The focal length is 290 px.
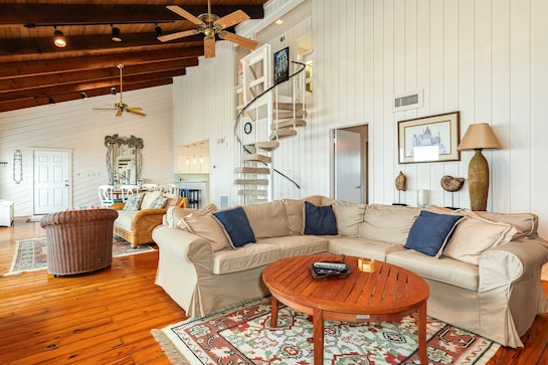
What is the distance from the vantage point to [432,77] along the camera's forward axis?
13.1 feet

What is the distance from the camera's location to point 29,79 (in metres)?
6.32

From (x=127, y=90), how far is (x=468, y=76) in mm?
9565

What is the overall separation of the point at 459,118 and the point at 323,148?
7.19 ft

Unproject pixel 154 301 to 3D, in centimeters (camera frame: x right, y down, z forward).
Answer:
(-117, 115, 279)

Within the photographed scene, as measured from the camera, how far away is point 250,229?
10.2ft

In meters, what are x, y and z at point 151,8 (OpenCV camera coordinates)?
(-2.18, -3.09, 5.00)

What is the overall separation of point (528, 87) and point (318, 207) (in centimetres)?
263

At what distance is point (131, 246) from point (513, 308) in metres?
4.98

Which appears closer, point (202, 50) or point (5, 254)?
point (5, 254)

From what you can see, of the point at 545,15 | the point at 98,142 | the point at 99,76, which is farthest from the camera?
the point at 98,142

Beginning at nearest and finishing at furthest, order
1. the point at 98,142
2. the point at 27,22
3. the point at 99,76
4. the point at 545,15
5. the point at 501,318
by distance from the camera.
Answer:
the point at 501,318 → the point at 545,15 → the point at 27,22 → the point at 99,76 → the point at 98,142

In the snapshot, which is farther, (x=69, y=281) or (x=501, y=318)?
(x=69, y=281)

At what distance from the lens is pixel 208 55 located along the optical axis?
12.9ft

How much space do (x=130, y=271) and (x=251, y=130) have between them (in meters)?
4.59

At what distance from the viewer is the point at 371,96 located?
4633 mm

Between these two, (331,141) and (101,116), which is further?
(101,116)

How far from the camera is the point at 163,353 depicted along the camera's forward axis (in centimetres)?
195

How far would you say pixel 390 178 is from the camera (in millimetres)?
4482

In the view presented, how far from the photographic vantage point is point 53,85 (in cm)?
721

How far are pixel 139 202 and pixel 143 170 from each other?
15.4 feet

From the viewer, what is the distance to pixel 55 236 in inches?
129

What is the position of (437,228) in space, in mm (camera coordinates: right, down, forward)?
(1491, 421, 2723)
